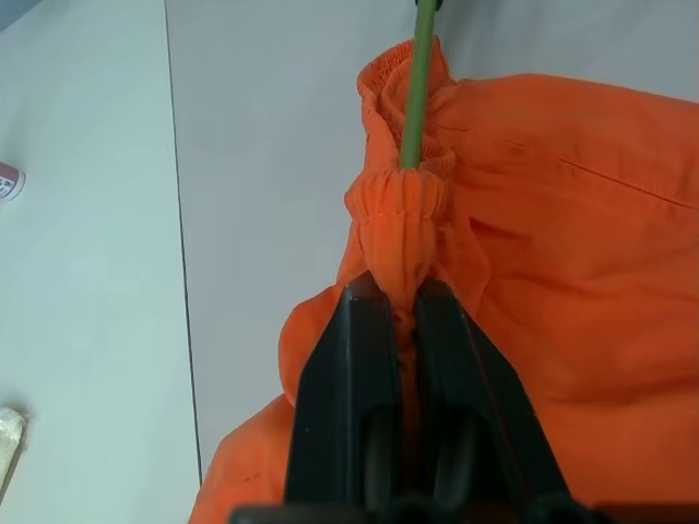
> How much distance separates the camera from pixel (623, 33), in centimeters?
Maybe 22.7 centimeters.
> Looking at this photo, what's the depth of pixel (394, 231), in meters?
I'd say 0.080 meters.
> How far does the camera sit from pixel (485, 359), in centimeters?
Roughly 7.0 centimeters.
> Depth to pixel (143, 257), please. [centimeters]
Approximately 33.5 centimeters.
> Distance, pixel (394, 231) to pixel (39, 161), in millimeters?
Roughly 512 millimeters in a straight line.
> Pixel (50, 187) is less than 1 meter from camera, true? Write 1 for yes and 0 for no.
1
